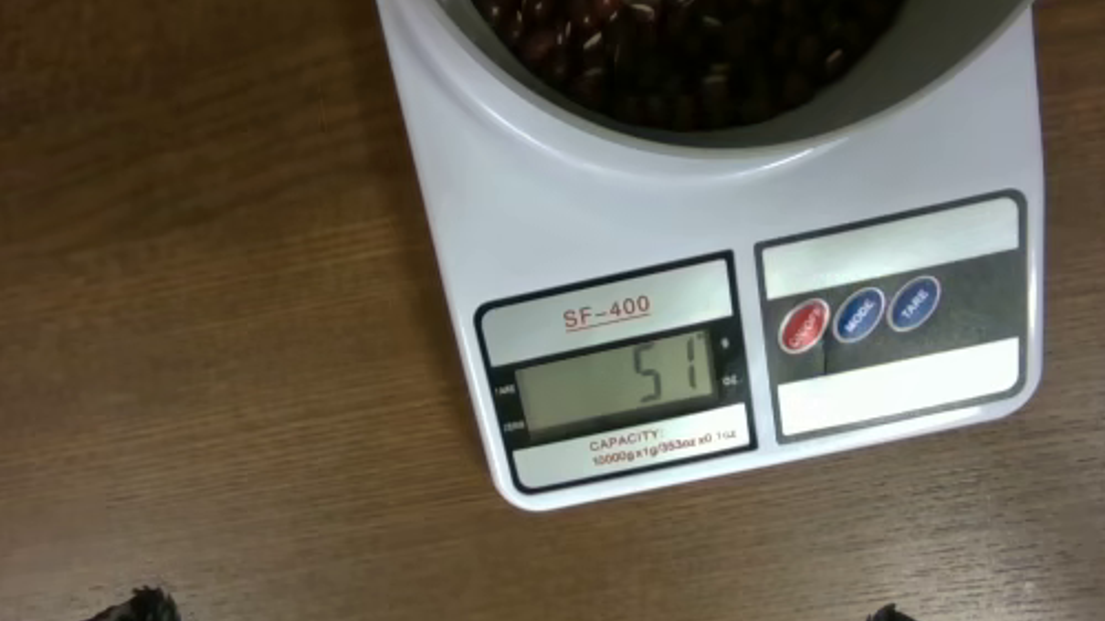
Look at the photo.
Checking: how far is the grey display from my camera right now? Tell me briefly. 19.3 centimeters.
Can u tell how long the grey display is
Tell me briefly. It comes to about 5.1 centimeters.
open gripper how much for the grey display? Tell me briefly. Looks like 1.8 centimeters.
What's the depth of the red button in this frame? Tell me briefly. Approximately 18.8 centimeters.
